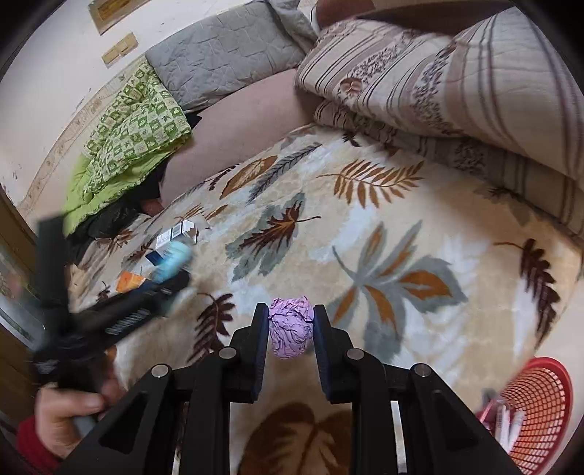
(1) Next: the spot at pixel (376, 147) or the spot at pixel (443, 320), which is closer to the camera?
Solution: The spot at pixel (443, 320).
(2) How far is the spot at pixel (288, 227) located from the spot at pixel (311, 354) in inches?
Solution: 7.3 inches.
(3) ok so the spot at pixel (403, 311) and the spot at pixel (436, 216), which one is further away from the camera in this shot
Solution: The spot at pixel (436, 216).
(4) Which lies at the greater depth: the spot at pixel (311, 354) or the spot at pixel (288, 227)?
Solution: The spot at pixel (288, 227).
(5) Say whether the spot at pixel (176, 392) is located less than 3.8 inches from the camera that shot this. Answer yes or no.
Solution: Yes.
